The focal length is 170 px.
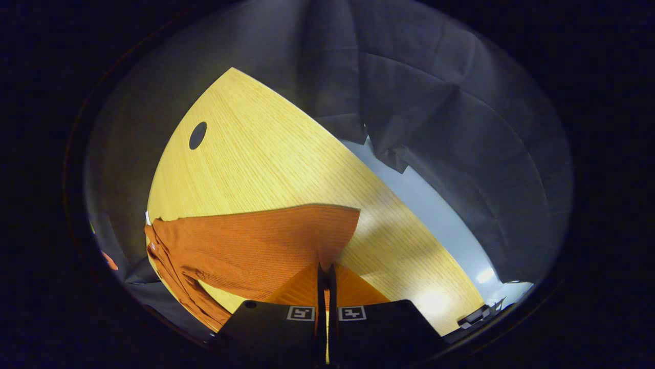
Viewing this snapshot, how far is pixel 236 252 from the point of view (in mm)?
162

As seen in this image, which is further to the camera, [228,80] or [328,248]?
[228,80]

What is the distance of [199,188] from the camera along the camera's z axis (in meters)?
0.192

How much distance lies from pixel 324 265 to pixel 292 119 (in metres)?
0.173

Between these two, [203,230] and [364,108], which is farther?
[364,108]

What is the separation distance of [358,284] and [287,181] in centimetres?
12.2

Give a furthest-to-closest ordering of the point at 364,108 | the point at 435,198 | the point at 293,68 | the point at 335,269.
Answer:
the point at 435,198, the point at 364,108, the point at 293,68, the point at 335,269

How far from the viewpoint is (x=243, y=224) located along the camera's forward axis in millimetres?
165

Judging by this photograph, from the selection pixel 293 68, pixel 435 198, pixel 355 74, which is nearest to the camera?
pixel 293 68

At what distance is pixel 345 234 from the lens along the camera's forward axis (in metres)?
0.143

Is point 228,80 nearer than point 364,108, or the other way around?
point 228,80

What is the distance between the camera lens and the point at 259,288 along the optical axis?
0.151m

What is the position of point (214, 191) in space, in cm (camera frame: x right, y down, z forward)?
(-15.2, 0.4, 18.2)

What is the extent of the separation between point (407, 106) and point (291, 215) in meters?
0.499

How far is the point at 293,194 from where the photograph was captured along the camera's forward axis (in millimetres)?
156

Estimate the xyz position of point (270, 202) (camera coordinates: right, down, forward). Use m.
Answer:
(-0.059, 0.016, 0.160)

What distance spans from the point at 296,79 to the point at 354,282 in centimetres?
53.1

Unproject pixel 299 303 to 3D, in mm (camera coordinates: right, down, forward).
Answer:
(-17, 75, 72)

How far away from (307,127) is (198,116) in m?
0.264

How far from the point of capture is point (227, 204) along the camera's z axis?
0.571 feet

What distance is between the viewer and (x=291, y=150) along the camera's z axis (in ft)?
0.523

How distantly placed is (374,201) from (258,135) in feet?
0.500

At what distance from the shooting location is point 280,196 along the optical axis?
0.158 m
